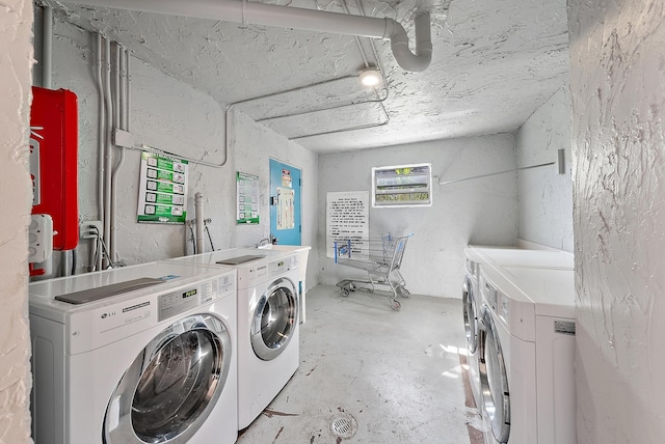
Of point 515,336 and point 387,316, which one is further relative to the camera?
point 387,316

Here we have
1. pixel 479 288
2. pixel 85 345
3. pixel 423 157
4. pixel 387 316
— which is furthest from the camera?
pixel 423 157

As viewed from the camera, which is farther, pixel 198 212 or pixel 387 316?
pixel 387 316

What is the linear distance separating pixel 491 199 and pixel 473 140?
813 mm

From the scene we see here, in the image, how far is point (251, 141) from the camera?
2.56 meters

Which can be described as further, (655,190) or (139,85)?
(139,85)

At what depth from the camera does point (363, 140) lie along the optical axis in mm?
3314

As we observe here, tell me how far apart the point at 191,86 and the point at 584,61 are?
2245 millimetres

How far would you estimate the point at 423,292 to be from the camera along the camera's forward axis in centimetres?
350

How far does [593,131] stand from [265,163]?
261 centimetres

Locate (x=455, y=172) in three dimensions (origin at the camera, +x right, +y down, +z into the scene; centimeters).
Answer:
(166, -67, 331)

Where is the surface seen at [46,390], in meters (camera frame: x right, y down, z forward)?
(-0.84, 0.49, 0.72)

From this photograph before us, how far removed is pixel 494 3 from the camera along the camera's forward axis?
1.20 meters

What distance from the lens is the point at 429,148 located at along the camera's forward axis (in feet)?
11.2

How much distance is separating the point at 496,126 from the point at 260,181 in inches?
109

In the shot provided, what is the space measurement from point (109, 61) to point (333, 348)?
98.8 inches

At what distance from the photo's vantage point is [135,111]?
1.56 meters

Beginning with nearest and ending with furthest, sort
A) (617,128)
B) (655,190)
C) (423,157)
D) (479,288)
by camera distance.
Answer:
1. (655,190)
2. (617,128)
3. (479,288)
4. (423,157)

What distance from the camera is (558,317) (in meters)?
0.75

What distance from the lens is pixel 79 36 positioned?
1334mm

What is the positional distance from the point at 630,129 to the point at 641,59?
0.40ft

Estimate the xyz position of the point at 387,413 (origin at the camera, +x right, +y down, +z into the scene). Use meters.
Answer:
(0.32, 1.13, 1.45)

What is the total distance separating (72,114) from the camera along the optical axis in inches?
35.1
